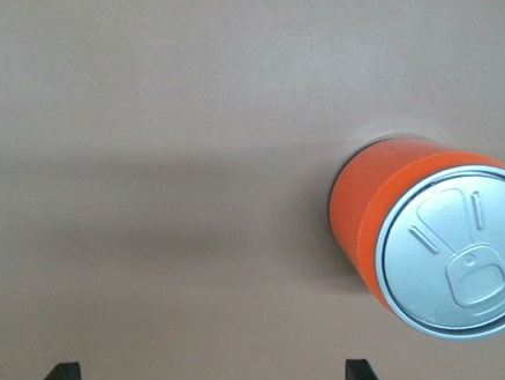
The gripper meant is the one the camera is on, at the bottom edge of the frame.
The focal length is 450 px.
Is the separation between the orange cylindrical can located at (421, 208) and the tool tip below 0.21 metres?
no

